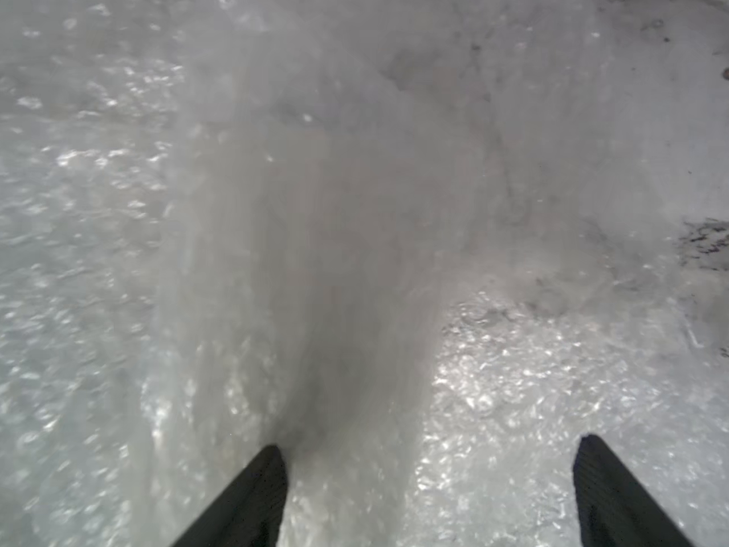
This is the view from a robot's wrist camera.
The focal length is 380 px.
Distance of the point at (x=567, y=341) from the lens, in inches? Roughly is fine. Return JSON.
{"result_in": 6}
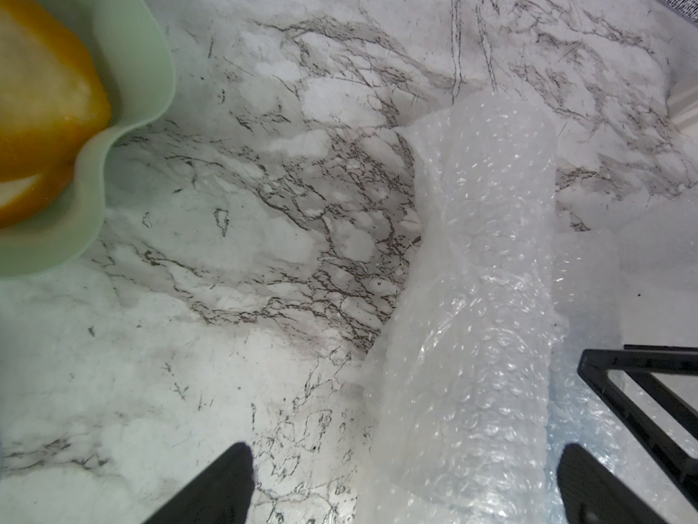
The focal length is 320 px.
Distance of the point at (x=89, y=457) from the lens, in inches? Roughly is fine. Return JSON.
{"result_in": 7}
